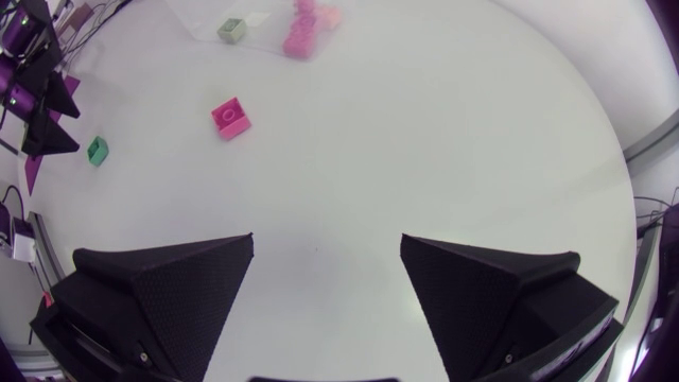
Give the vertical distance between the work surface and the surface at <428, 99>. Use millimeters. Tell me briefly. Relative to the work surface, the height of the surface at <428, 99> is 0mm.
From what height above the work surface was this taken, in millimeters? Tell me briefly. The camera is 212mm above the work surface.
